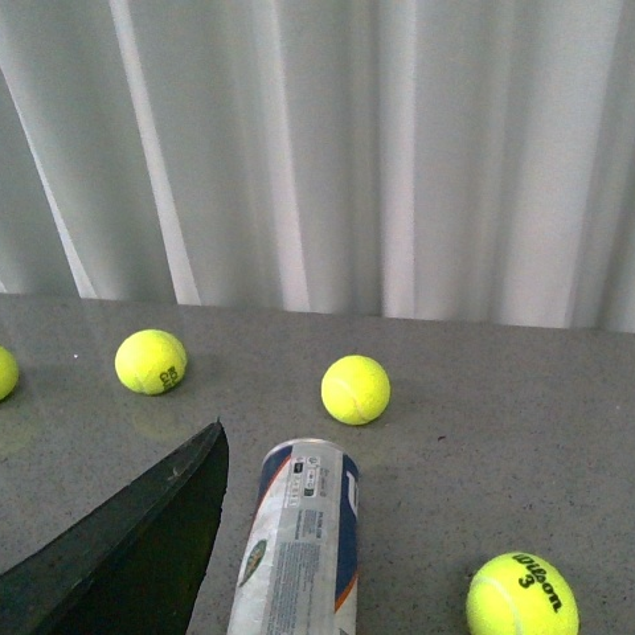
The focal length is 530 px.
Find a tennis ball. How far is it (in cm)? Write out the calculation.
Location: (523, 595)
Edges: (467, 593), (573, 593)
Span in the image = 573 - 467 = 106 px
True span ~ 6.4 cm
Depth = focal length * true span / span in the image = 530 * 6.4 / 106 = 32.0 cm
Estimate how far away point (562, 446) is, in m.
0.50
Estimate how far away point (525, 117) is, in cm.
58.4
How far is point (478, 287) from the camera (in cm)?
72.3
